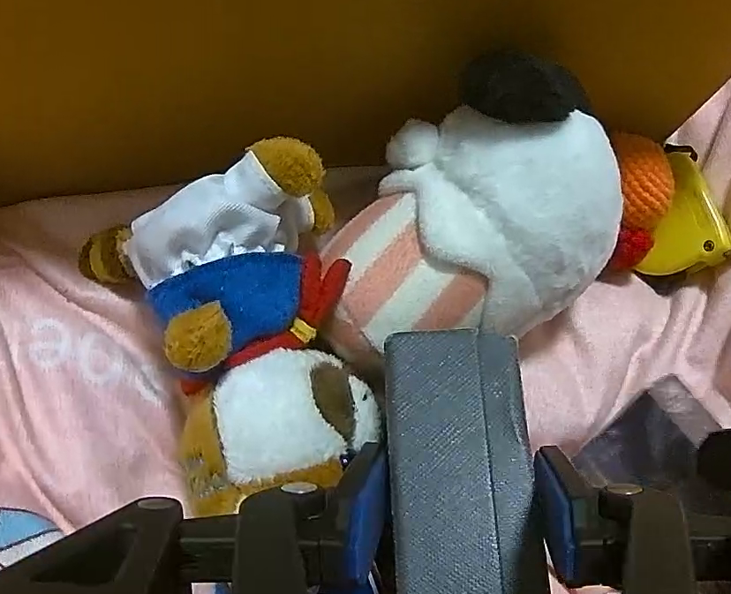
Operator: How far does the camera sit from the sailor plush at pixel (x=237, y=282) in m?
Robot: That's 0.164 m.
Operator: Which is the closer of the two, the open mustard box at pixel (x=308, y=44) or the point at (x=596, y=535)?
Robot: The point at (x=596, y=535), by the look of it.
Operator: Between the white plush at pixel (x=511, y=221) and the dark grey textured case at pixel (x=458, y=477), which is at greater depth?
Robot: The white plush is the farther one.
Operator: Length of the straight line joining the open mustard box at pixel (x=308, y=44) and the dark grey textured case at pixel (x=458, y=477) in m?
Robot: About 0.121 m, straight-line.
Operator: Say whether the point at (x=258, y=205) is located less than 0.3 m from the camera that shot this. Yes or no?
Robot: yes
